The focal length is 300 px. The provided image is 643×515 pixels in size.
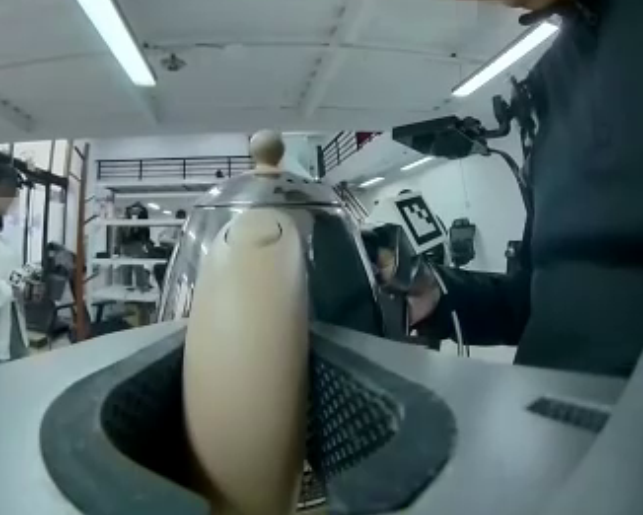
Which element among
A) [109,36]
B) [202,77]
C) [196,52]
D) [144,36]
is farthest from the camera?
[202,77]

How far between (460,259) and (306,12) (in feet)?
16.467

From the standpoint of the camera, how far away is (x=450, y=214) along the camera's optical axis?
19.770ft

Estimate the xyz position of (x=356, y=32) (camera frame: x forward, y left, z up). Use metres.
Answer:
(1.892, -0.349, 1.662)

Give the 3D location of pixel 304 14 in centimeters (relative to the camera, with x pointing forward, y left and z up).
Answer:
(180.9, 3.8, 182.0)

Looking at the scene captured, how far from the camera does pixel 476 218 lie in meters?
5.465

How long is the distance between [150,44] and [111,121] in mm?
1788

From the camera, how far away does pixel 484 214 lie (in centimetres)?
528.8

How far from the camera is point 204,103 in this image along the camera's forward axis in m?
3.132

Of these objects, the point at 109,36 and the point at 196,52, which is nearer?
the point at 109,36

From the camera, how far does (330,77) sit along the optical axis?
2.597m

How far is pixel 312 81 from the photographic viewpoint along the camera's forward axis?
9.472ft

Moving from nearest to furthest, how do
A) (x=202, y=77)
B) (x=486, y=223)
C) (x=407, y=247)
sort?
(x=407, y=247) < (x=202, y=77) < (x=486, y=223)

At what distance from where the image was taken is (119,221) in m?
2.648

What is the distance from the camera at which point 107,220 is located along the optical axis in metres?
2.644

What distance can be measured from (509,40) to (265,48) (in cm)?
241.3

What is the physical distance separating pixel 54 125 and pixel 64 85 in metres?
1.117

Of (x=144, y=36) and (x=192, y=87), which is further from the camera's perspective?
(x=192, y=87)

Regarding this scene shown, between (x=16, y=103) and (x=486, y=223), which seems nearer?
(x=16, y=103)

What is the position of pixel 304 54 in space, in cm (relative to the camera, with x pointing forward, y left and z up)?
(236.6, 7.8, 185.9)

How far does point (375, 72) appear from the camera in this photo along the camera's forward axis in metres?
2.856

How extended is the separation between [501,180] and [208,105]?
15.886 ft

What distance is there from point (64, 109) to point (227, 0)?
281.3cm
